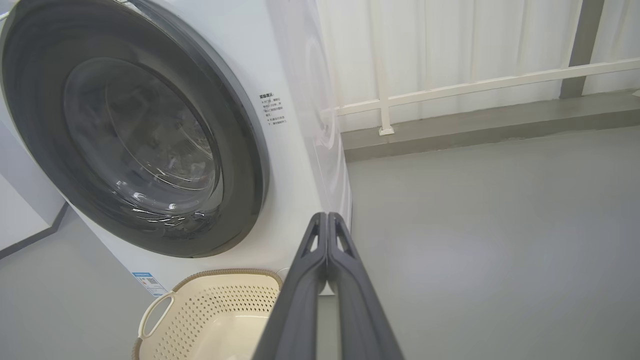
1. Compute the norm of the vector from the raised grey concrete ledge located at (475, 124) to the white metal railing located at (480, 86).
Roughly 16.0 centimeters.
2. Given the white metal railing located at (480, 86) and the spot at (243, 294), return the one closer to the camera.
The spot at (243, 294).
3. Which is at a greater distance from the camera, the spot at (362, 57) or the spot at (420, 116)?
The spot at (420, 116).
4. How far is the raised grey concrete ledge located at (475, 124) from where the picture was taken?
Roughly 104.9 centimeters.
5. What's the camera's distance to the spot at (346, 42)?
Roughly 100.4 centimeters.
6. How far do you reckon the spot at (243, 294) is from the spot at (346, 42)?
Roughly 99.3 centimeters.
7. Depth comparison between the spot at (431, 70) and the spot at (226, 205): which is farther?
The spot at (431, 70).
